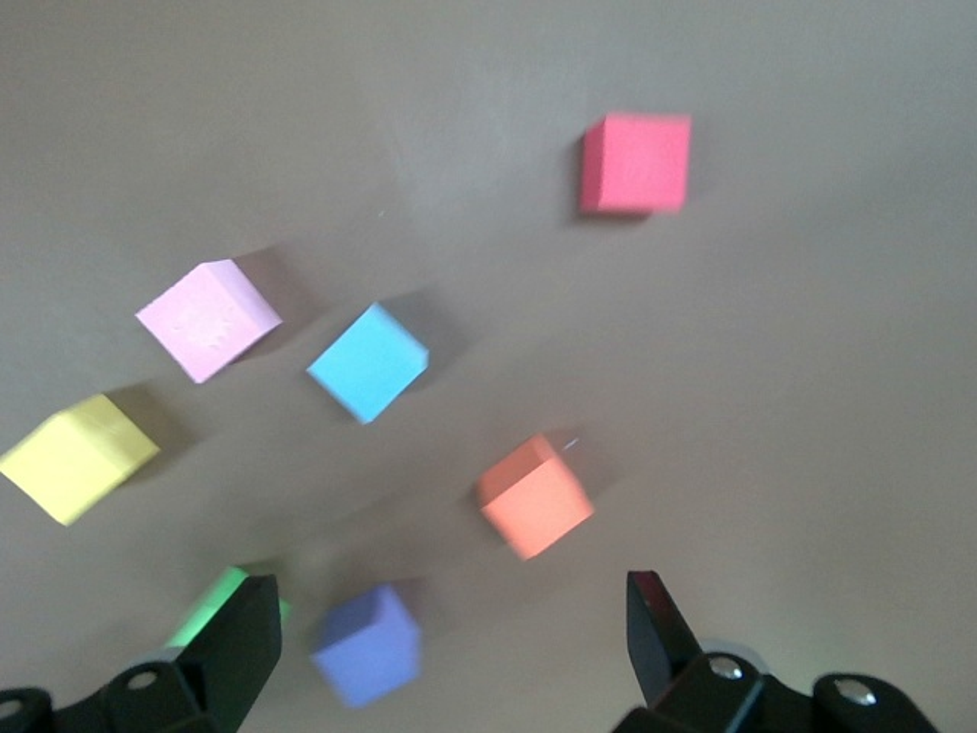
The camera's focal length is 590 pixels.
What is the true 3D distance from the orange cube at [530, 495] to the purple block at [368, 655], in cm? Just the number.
18.7

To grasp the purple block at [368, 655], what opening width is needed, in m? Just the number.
0.088

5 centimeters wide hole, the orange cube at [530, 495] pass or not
Nope

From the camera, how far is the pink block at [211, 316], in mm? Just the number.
408

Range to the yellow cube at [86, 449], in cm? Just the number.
41.9

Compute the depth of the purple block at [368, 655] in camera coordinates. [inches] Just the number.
18.7

